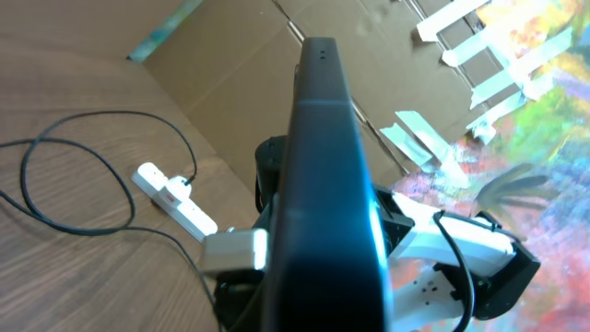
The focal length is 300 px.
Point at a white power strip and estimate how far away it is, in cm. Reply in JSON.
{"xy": [169, 193], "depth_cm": 56.6}
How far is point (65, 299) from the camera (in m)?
0.353
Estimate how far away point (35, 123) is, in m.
0.474
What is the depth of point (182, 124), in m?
0.903
